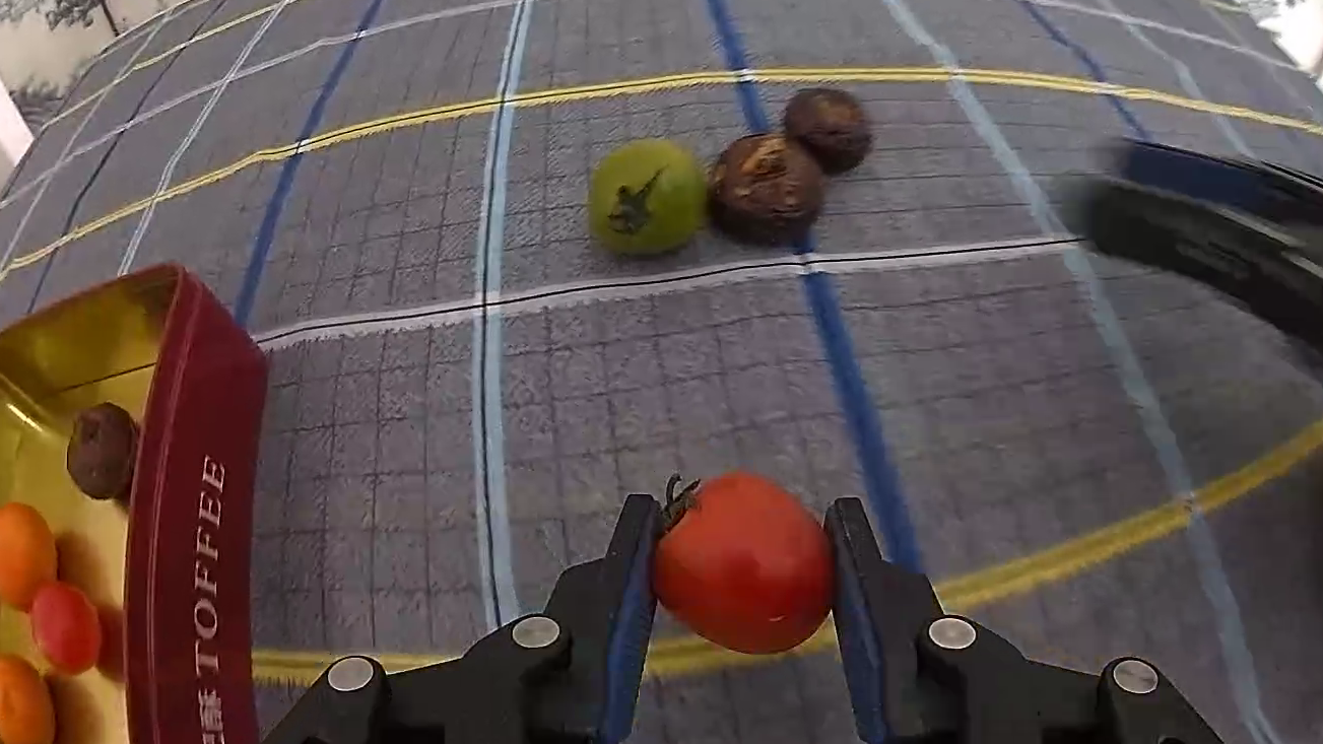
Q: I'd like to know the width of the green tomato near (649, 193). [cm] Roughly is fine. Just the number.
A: 4
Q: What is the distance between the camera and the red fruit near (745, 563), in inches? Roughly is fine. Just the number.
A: 4
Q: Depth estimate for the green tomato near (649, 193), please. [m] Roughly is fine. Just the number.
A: 0.18
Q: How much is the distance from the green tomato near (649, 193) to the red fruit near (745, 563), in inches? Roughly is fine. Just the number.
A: 5
